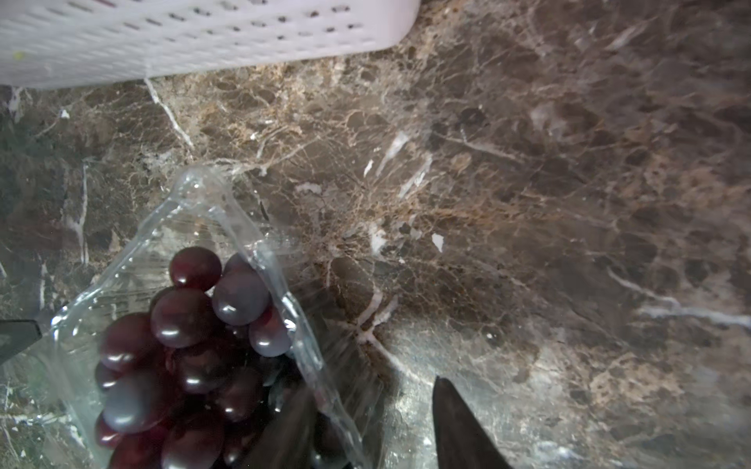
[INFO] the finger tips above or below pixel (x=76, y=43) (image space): Below.
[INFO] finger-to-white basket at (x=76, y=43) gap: 177 millimetres.
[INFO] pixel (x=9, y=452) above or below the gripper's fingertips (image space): Below.
